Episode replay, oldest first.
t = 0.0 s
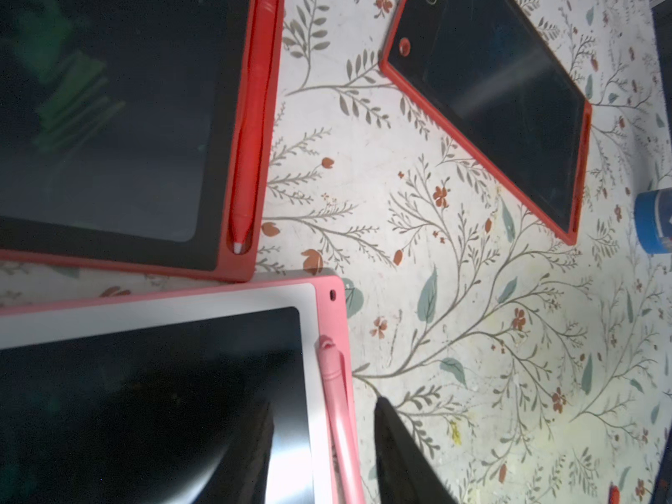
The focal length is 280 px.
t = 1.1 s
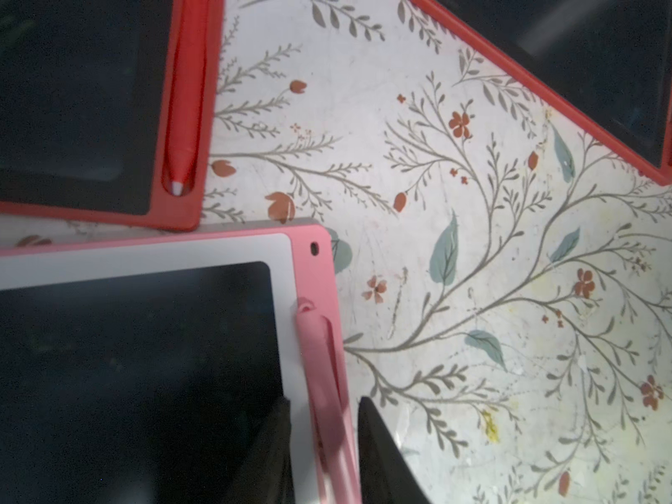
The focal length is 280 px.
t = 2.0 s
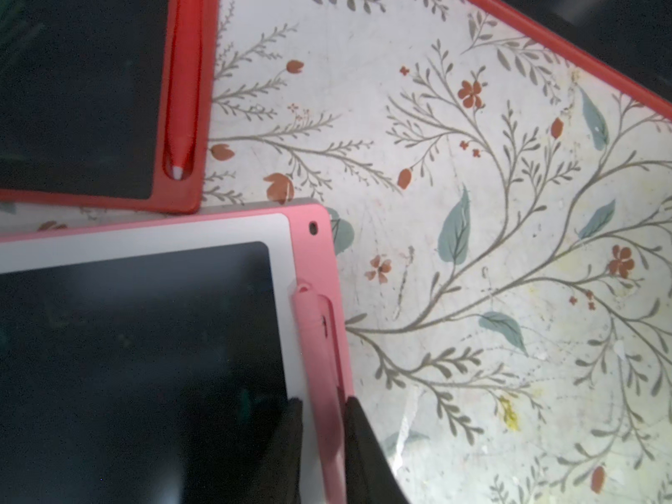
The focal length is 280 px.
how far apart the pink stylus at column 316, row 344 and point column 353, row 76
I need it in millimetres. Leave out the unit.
101
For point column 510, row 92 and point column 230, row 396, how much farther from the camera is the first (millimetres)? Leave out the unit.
41
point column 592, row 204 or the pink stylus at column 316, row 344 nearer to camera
pink stylus at column 316, row 344
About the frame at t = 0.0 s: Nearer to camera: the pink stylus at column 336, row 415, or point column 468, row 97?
pink stylus at column 336, row 415
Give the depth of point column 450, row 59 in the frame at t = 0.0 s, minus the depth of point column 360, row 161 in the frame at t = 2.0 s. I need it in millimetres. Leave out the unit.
72
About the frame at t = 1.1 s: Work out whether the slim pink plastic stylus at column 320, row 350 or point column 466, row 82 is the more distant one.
point column 466, row 82
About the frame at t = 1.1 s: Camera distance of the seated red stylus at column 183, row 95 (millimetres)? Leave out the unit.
94
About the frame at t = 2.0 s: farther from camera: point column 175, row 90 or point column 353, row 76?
point column 353, row 76
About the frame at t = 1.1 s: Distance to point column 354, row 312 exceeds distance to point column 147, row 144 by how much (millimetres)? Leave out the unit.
24
